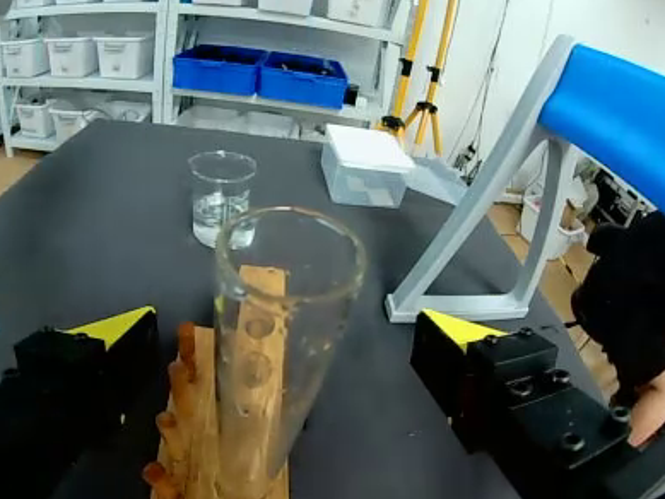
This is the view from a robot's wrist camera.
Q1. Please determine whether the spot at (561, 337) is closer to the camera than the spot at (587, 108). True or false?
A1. False.

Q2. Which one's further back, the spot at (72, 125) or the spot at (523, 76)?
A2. The spot at (523, 76).

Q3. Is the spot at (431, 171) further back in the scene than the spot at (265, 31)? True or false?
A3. False.

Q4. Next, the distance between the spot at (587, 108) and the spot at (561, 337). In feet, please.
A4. 0.9 feet.

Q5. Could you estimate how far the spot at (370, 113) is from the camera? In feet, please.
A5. 5.7 feet.

